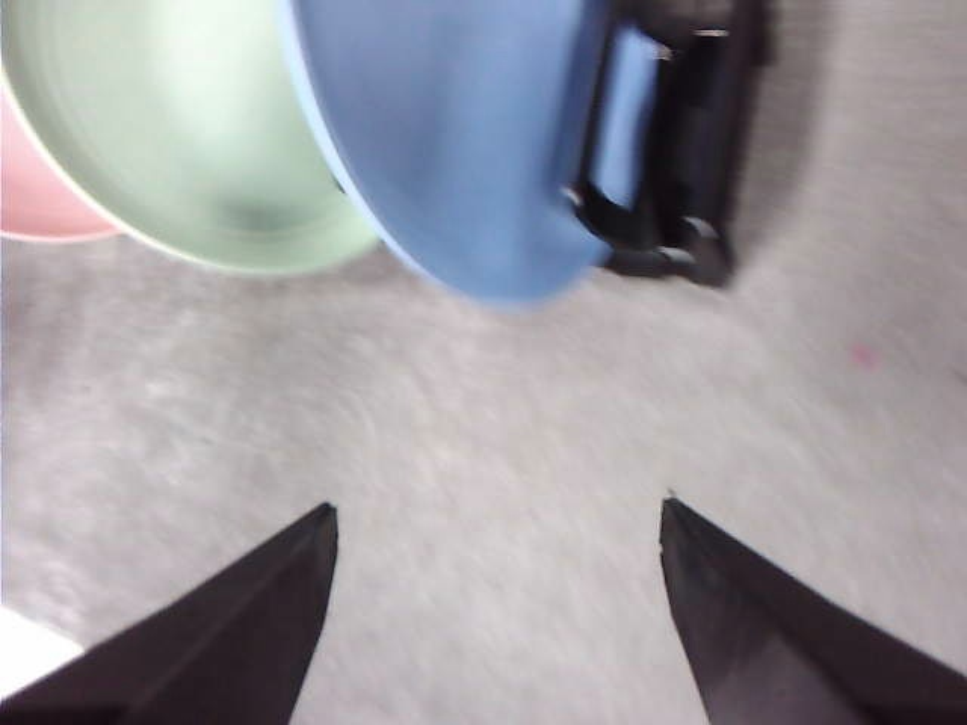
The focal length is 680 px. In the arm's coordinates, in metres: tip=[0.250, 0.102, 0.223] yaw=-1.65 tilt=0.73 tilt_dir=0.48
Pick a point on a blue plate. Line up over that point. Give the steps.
Blue plate: pixel (446, 136)
Going straight down, the gripper lands at: (689, 524)
Error right in the picture ≈ -0.056 m
Error up in the picture ≈ 0.133 m
Picture right, in the arm's axes = (cos(yaw), sin(yaw)) = (cos(-1.65), sin(-1.65)) = (-0.079, -0.997)
Picture up, in the arm's axes = (-sin(yaw), cos(yaw)) = (0.997, -0.079)
Move = error right * picture right + error up * picture up = -0.056 * (-0.079, -0.997) + 0.133 * (0.997, -0.079) = (0.137, 0.045) m
New position = tip + move = (0.250, 0.102) + (0.137, 0.045) = (0.387, 0.147) m
Distance to move = sqrt(0.137^2 + 0.045^2) = 0.144 m
Already lined up (within 0.02 m)? 0.144 >= 0.02, so no
